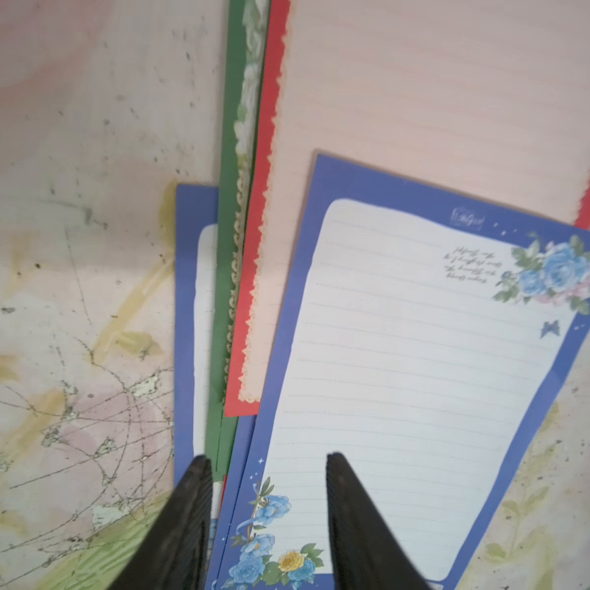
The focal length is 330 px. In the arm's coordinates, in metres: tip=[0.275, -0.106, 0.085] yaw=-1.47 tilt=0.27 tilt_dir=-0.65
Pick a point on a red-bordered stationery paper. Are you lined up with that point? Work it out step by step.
Red-bordered stationery paper: at (470, 95)
Where the gripper would land: (243, 359)
Gap right in the image ≈ 0.103 m
Gap up in the image ≈ 0.111 m
Image right, in the arm's axes = (cos(yaw), sin(yaw)) = (cos(-1.47), sin(-1.47)) = (0.101, -0.995)
Image up, in the arm's axes = (-sin(yaw), cos(yaw)) = (0.995, 0.101)
Move = gap right × image right + gap up × image up = 0.103 × (0.101, -0.995) + 0.111 × (0.995, 0.101) = (0.121, -0.091) m
New position = tip + move = (0.275, -0.106) + (0.121, -0.091) = (0.396, -0.197) m
Distance to move = √(0.121² + (-0.091)²) = 0.151 m
Lined up (within 0.02 m)? 0.151 ≥ 0.02, so no
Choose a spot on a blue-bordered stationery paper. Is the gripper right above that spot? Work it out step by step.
Blue-bordered stationery paper: at (448, 293)
Where the gripper would land: (243, 359)
Gap right in the image ≈ 0.106 m
Gap up in the image ≈ 0.025 m
Image right, in the arm's axes = (cos(yaw), sin(yaw)) = (cos(-1.47), sin(-1.47)) = (0.101, -0.995)
Image up, in the arm's axes = (-sin(yaw), cos(yaw)) = (0.995, 0.101)
Move = gap right × image right + gap up × image up = 0.106 × (0.101, -0.995) + 0.025 × (0.995, 0.101) = (0.036, -0.103) m
New position = tip + move = (0.275, -0.106) + (0.036, -0.103) = (0.311, -0.209) m
Distance to move = √(0.036² + (-0.103)²) = 0.109 m
Lined up (within 0.02 m)? 0.109 ≥ 0.02, so no
